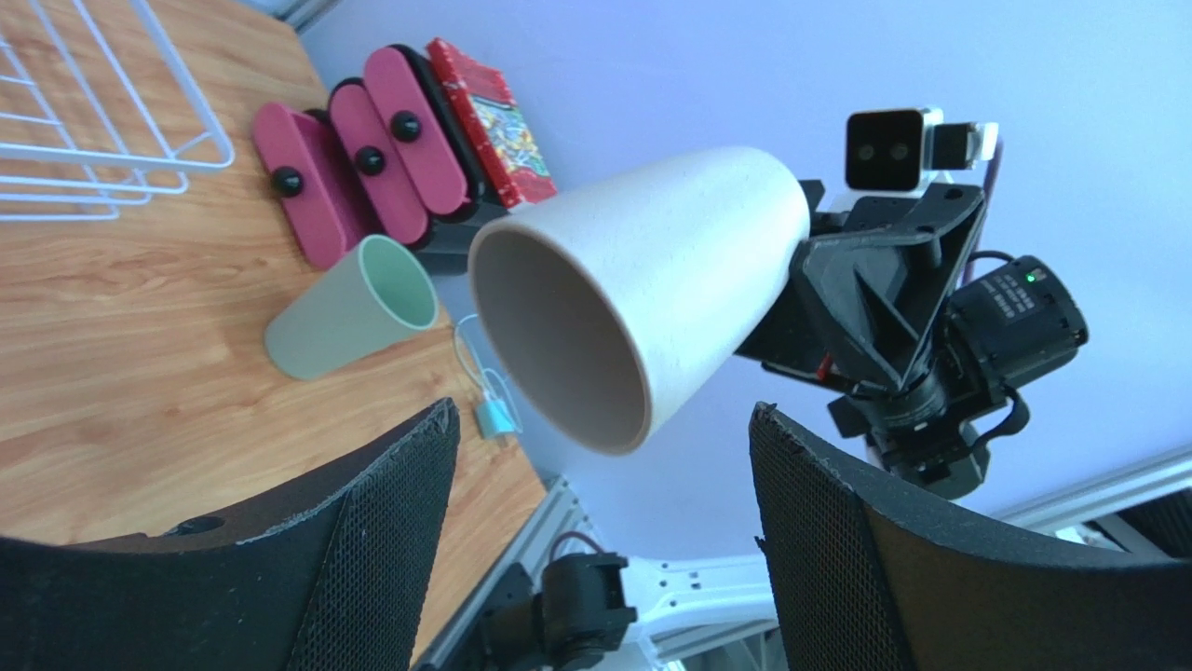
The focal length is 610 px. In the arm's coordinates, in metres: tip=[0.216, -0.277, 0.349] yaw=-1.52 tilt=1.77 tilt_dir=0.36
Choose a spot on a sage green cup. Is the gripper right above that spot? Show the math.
Sage green cup: pixel (347, 325)
Where the gripper would land: below the image
Error right in the image ≈ -0.002 m
Error up in the image ≈ 0.299 m
Image right, in the arm's axes = (cos(yaw), sin(yaw)) = (cos(-1.52), sin(-1.52)) = (0.051, -0.999)
Image up, in the arm's axes = (-sin(yaw), cos(yaw)) = (0.999, 0.051)
Move = error right × image right + error up × image up = -0.002 × (0.051, -0.999) + 0.299 × (0.999, 0.051) = (0.299, 0.017) m
Target = tip + move = (0.216, -0.277) + (0.299, 0.017) = (0.515, -0.260) m
Distance to move = √(0.299² + 0.017²) = 0.299 m
Lined up (within 0.02 m)? 0.299 ≥ 0.02, so no
